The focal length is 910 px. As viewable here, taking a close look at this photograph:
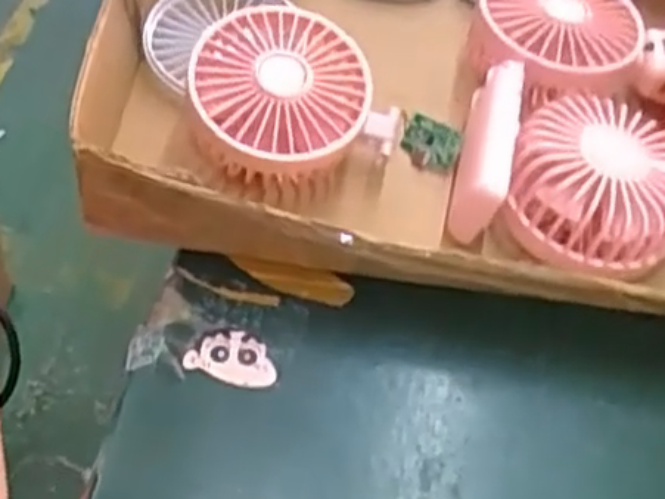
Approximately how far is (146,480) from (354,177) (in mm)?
183

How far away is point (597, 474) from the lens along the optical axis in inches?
14.92

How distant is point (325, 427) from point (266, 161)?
0.122 meters

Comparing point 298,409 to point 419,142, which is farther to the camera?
point 419,142

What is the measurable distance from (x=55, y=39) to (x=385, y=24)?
1.066 metres

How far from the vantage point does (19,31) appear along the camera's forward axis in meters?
1.514

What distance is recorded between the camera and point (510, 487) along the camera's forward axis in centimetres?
37.5

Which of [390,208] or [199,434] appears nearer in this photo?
[199,434]

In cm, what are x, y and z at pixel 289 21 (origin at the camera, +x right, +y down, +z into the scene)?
(-2.2, -11.4, 45.4)

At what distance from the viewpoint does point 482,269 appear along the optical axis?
15.22 inches

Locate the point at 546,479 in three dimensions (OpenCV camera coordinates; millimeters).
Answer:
(87, 93, 377)

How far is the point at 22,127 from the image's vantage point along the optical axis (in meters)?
1.368

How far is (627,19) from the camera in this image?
0.492m

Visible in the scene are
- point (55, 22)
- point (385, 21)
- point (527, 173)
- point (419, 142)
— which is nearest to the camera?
point (527, 173)

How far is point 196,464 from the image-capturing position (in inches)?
14.46

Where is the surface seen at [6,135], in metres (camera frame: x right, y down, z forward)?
(-0.495, -0.173, 1.365)

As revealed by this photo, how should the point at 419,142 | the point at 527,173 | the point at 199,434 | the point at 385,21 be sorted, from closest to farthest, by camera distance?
1. the point at 199,434
2. the point at 527,173
3. the point at 419,142
4. the point at 385,21

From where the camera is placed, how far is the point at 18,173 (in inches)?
53.14

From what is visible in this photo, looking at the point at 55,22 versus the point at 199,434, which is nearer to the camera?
the point at 199,434

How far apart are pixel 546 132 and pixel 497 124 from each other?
0.166 ft

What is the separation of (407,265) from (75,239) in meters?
0.997

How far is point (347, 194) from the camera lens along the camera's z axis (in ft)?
1.522

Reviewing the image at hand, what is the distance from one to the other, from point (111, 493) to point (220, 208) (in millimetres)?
123
